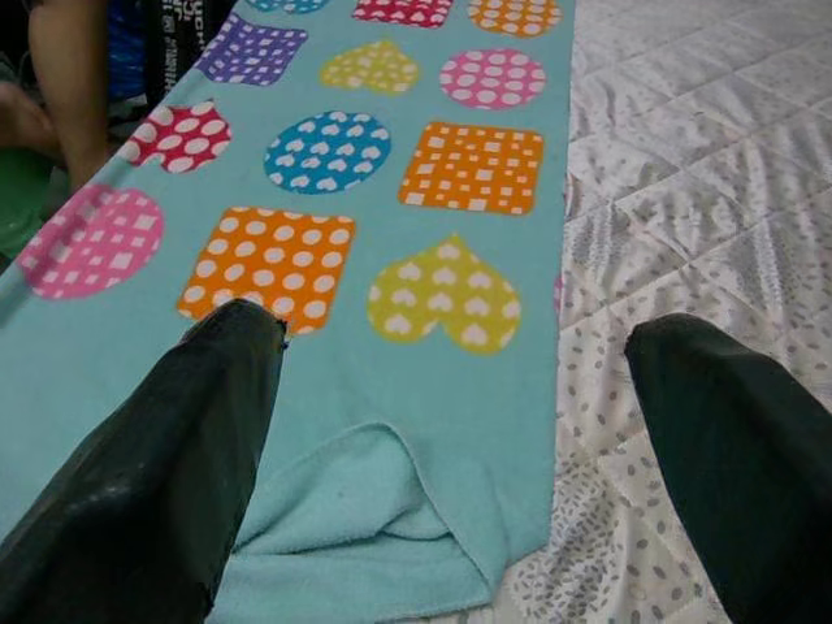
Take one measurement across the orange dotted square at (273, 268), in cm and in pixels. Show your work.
Actual size: about 13.4 cm
Edge pixels: (199, 257), (340, 278)
Apparent size = sqrt((340 - 199)^2 + (278 - 257)^2) = 143 px
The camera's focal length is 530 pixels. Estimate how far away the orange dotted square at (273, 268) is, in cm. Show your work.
Depth = focal length * actual size / apparent size = 530 * 13.4 / 143 = 49.7 cm
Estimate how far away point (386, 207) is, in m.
0.518
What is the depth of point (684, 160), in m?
0.548
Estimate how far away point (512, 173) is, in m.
0.542
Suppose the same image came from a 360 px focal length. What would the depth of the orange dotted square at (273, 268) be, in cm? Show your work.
Depth = focal length * actual size / apparent size = 360 * 13.4 / 143 = 33.7 cm
